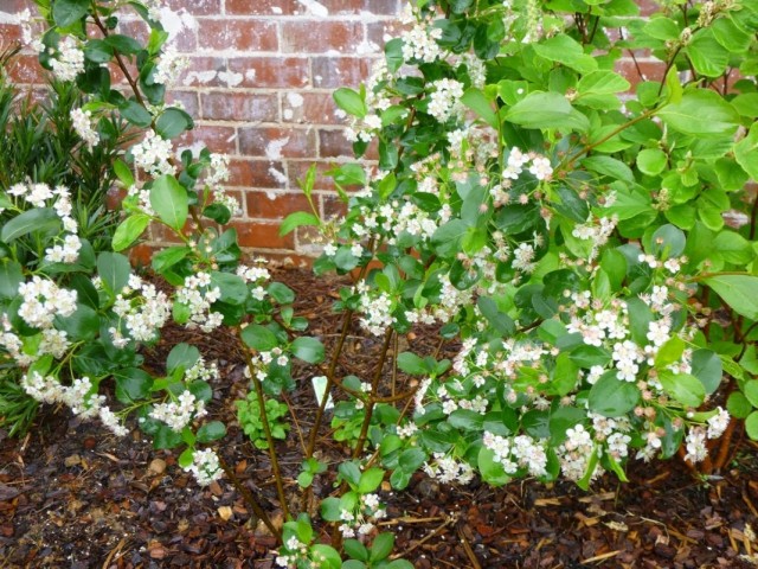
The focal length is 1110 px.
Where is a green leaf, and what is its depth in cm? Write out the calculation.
Pixel: (546, 113)
Endpoints: (509, 108), (586, 117)
Span in pixels = √((586 − 509)² + (117 − 108)²) = 78 px
True span ≈ 9.6 cm
Depth = focal length × true span / span in pixels = 1110 × 9.6 / 78 = 136.6 cm
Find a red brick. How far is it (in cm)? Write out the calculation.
Pixel: (271, 71)
Endpoints: (229, 69), (309, 72)
Span in pixels = √((309 − 229)² + (72 − 69)²) = 80 px
True span ≈ 19.3 cm
Depth = focal length × true span / span in pixels = 1110 × 19.3 / 80 = 267.8 cm
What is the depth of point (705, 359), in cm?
146.5
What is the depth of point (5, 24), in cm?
273.7
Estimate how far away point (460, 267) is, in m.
1.595
